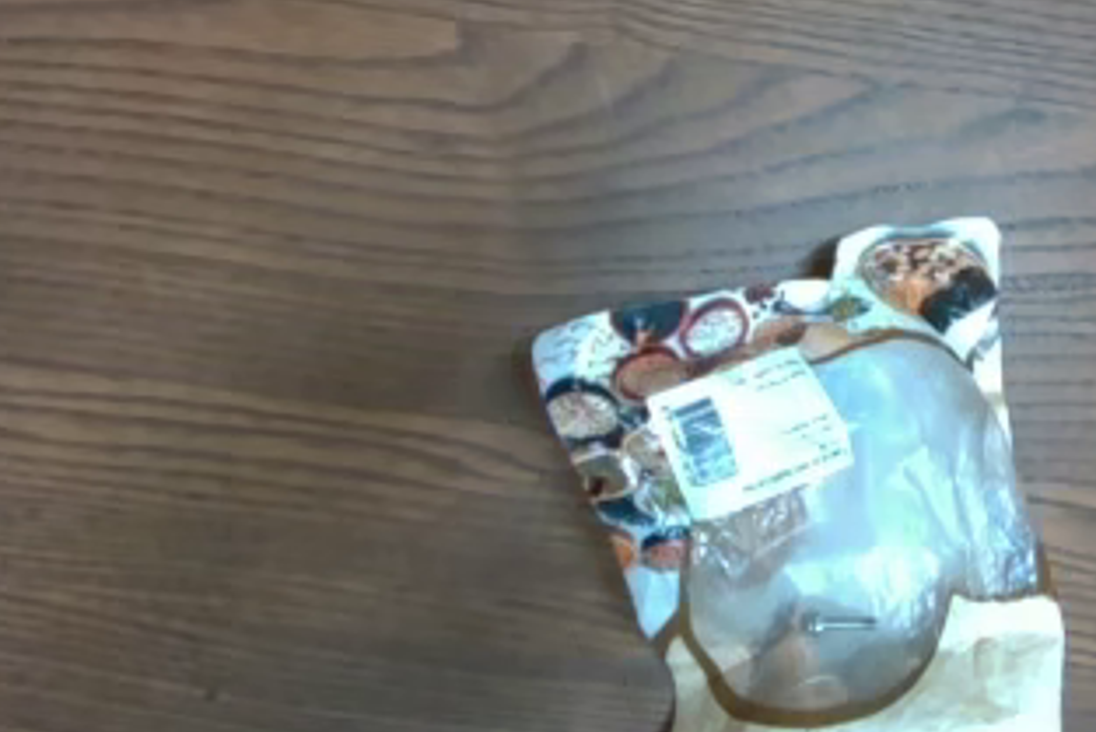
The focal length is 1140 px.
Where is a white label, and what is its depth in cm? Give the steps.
Location: (754, 432)
Opposite edges: (673, 461), (828, 403)
Apparent size = sqrt((828 - 673)**2 + (461 - 403)**2) = 165 px
Real size ~ 4.6 cm
Distance from the camera = focal length * real size / apparent size = 1140 * 4.6 / 165 = 31.8 cm
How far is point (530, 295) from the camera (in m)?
0.361
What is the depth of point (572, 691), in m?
0.369
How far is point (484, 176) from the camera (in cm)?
35.8
